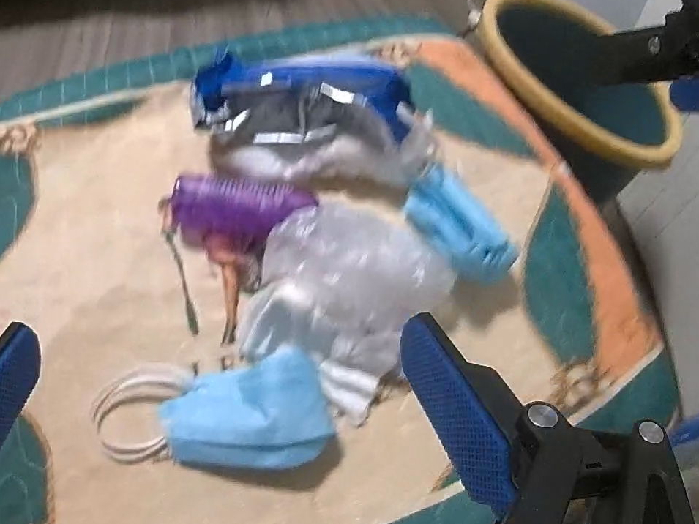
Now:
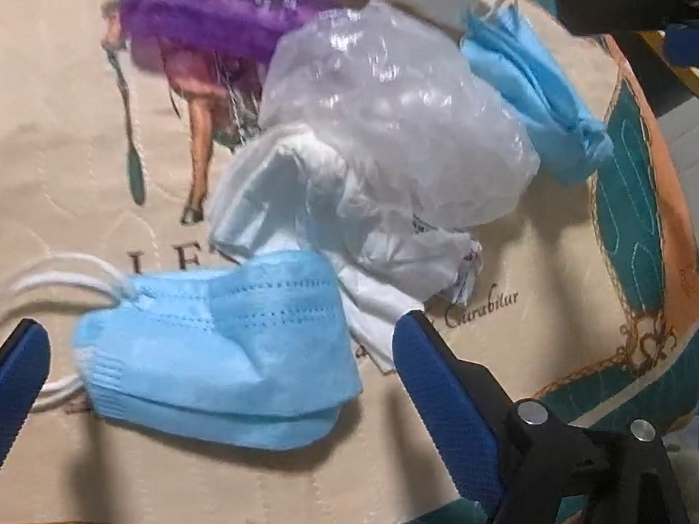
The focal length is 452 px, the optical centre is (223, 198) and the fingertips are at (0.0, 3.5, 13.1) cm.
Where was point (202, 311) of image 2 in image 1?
[235, 390]
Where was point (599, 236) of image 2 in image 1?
[527, 314]
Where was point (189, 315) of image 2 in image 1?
[228, 393]
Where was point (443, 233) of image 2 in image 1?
[383, 334]
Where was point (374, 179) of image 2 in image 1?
[331, 308]
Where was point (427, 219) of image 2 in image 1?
[374, 326]
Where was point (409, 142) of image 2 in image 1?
[348, 285]
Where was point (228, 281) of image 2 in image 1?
[249, 372]
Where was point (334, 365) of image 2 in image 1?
[314, 414]
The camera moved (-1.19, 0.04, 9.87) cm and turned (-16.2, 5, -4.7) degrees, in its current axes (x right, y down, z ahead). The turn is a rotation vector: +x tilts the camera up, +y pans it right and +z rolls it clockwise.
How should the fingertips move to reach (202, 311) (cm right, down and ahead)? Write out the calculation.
Same point in image 1: (235, 390)
Lens distortion: too large to triangulate
Estimated depth ≈ 12.4 cm
Right of the camera = (x − centre x) × depth / focal length = (202 − 223) × 12.4 / 452 = -0.6 cm
Down from the camera = (y − centre y) × depth / focal length = (311 − 198) × 12.4 / 452 = 3.1 cm
Offset = (right, down, depth) − fingertips = (-0.6, 3.1, 12.4) − (0.0, 3.5, 13.1) = (-0.6, -0.4, -0.7) cm
Between the fingers? yes
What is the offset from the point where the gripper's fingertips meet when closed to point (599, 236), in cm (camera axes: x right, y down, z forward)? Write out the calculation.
Same point in image 1: (527, 314)
Lens distortion: too large to triangulate
Estimated depth ≈ 15.3 cm
Right of the camera ≈ 17.3 cm
Down from the camera ≈ 1.8 cm
Offset = (right, down, depth) − fingertips = (17.3, 1.8, 15.3) − (0.0, 3.5, 13.1) = (17.3, -1.7, 2.2) cm
Between the fingers? no
